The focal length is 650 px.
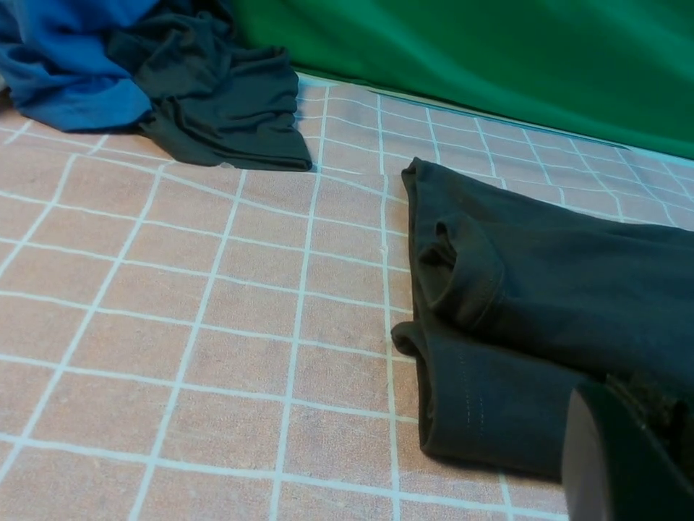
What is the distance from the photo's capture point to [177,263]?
0.35 m

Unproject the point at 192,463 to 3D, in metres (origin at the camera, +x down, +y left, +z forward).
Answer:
(0.079, 0.060, 0.257)

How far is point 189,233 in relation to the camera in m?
0.38

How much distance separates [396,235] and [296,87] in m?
0.20

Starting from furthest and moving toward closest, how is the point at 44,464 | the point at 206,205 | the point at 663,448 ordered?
the point at 206,205 → the point at 44,464 → the point at 663,448

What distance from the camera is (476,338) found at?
0.31 metres

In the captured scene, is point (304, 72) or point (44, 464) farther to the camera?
point (304, 72)

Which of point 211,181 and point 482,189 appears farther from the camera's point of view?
point 482,189

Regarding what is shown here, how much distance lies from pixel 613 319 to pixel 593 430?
0.23m

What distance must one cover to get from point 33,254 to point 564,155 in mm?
453

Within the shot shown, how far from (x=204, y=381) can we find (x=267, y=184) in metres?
0.18

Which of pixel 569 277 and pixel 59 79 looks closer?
pixel 569 277

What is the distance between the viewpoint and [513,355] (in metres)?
0.30

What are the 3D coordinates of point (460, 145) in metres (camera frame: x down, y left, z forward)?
(-0.100, -0.099, 0.566)

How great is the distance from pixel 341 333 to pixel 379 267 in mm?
68

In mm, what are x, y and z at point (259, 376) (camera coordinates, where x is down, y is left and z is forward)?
(53, 40, 300)

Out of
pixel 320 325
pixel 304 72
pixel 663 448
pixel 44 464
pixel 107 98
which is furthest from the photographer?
pixel 304 72

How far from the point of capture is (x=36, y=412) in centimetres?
26.2

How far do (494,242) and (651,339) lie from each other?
0.10 m

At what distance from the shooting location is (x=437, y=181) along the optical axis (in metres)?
0.46

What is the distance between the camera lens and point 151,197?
39.7cm

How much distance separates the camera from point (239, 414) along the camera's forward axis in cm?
28.0

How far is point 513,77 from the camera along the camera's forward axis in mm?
630
